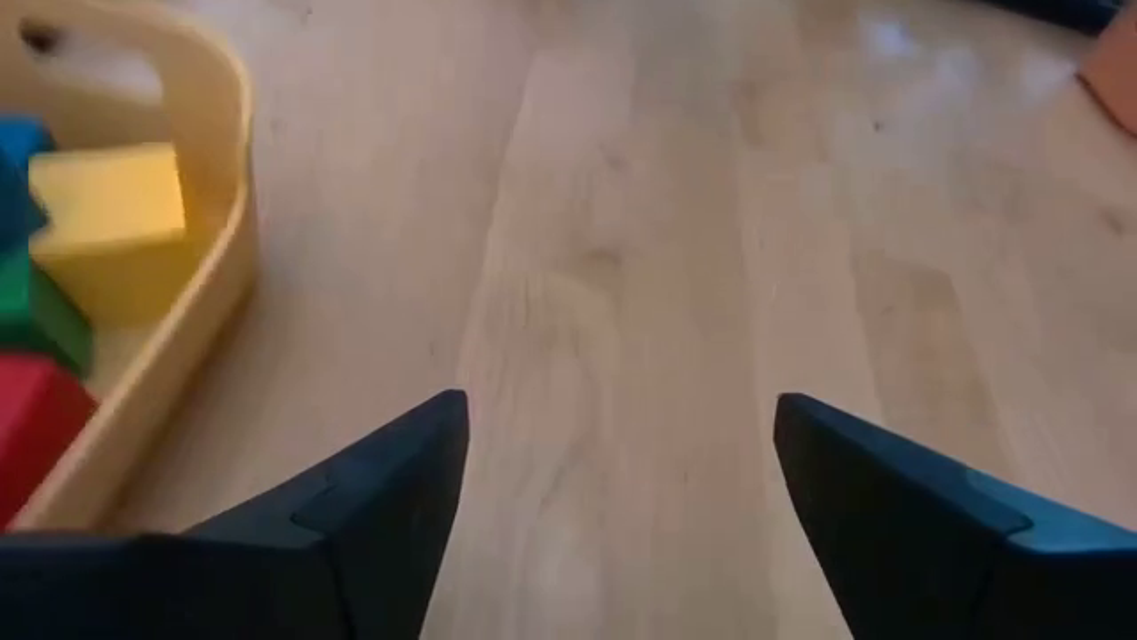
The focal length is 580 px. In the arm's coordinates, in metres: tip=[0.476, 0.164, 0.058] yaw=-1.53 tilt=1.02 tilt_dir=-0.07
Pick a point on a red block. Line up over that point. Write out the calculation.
Red block: at (45, 400)
Going straight down, the gripper lands at: (574, 521)
Offset right in the image ~ -0.113 m
Offset up in the image ~ 0.005 m
Image right, in the arm's axes = (cos(yaw), sin(yaw)) = (cos(-1.53), sin(-1.53)) = (0.041, -0.999)
Image up, in the arm's axes = (-sin(yaw), cos(yaw)) = (0.999, 0.041)
Move = offset right * image right + offset up * image up = -0.113 * (0.041, -0.999) + 0.005 * (0.999, 0.041) = (0.000, 0.113) m
Goal = tip + move = (0.476, 0.164) + (0.000, 0.113) = (0.476, 0.277) m
Length of the move = sqrt(0.000**2 + 0.113**2) = 0.113 m
Lined up before the move (within 0.02 m)? 0.113 >= 0.02, so no
